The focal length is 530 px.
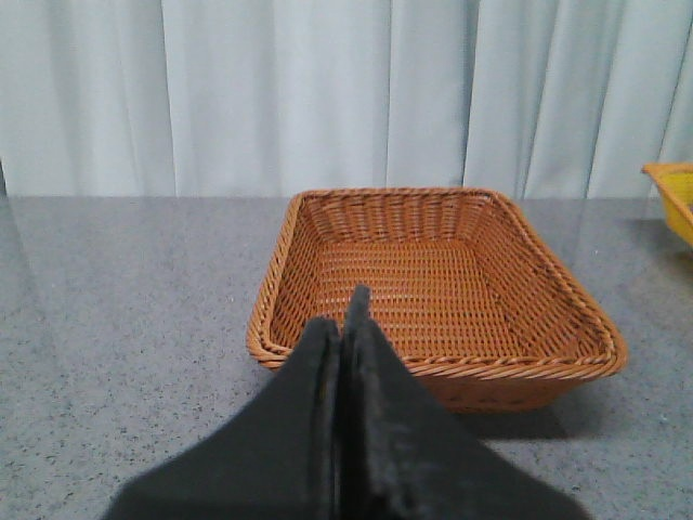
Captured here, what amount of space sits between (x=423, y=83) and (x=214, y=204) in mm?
342

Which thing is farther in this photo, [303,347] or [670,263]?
[670,263]

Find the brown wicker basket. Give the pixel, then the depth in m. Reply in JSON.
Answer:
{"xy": [433, 287], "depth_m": 0.512}

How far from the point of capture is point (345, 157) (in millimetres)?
791

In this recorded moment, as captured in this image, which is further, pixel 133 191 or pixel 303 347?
pixel 133 191

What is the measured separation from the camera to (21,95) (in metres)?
0.739

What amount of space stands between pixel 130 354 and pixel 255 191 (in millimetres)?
409

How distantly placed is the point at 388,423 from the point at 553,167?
79.6cm

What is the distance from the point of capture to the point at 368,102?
0.754 m

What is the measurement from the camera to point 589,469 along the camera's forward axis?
0.327 m

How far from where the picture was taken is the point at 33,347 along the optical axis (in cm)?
44.3

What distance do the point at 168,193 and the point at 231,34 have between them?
249mm

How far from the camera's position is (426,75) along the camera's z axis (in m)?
0.733

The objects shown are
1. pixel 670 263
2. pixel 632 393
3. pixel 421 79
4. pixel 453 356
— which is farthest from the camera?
pixel 421 79

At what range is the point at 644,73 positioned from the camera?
0.733m

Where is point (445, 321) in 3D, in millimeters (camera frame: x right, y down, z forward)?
(84, 73, 457)

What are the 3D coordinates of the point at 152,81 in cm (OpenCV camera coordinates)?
(-26.7, -21.0, 73.0)

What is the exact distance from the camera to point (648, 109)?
0.754 m
